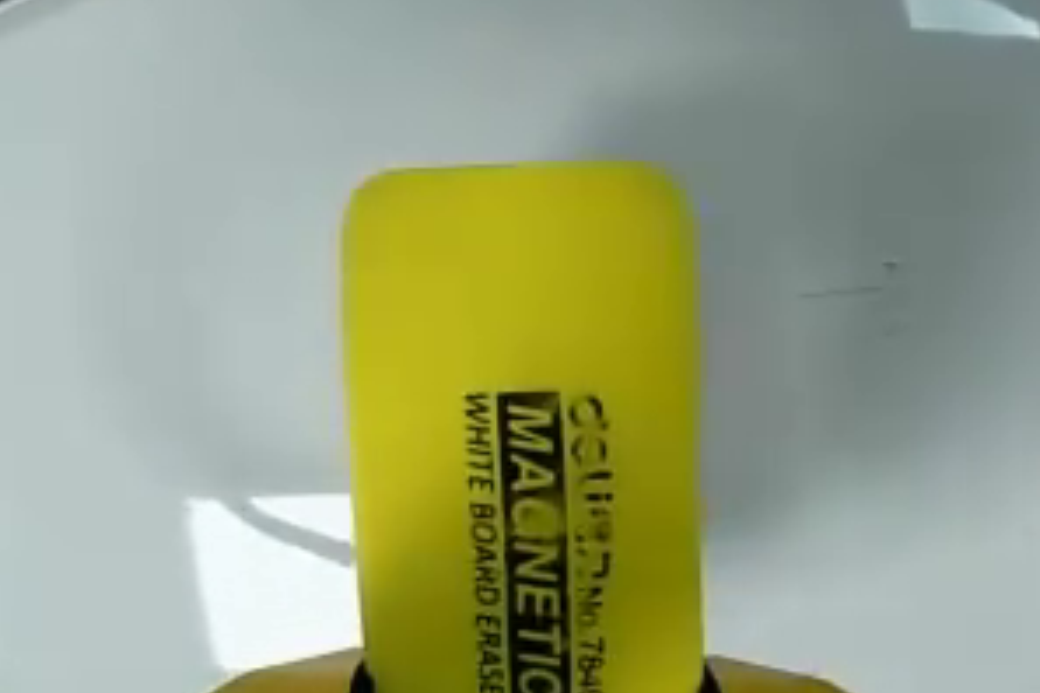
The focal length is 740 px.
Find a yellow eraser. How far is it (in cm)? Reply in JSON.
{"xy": [523, 295], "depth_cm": 9.2}
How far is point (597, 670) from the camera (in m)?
0.088
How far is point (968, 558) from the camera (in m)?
0.191
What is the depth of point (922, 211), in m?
0.191
